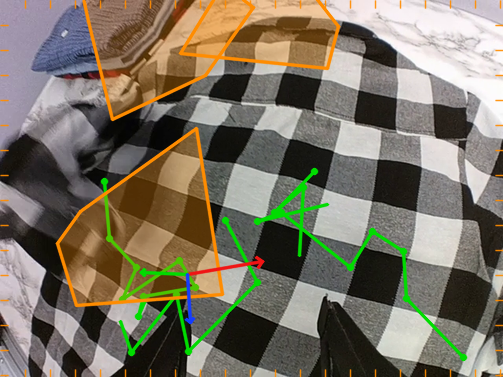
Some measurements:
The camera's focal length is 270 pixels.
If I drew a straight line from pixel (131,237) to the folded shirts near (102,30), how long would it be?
That's roughly 290 millimeters.
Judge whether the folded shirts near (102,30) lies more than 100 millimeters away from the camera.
yes
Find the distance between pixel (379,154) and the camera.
Somewhere near 218 millimeters.
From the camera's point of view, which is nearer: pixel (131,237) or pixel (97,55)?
Pretty sure it's pixel (131,237).
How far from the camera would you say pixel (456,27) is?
About 236 millimeters from the camera.
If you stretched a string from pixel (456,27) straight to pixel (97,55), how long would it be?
Estimated: 483 millimeters.
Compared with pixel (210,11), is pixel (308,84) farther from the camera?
no
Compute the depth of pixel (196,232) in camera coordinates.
Pixel (196,232) sits about 240 millimeters away.
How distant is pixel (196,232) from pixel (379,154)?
About 179 millimeters apart.
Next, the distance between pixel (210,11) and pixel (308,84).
They're about 241 millimeters apart.
